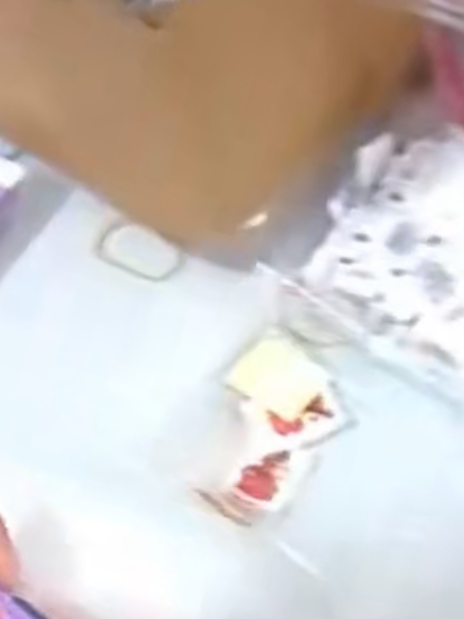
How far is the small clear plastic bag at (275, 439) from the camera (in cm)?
51.0
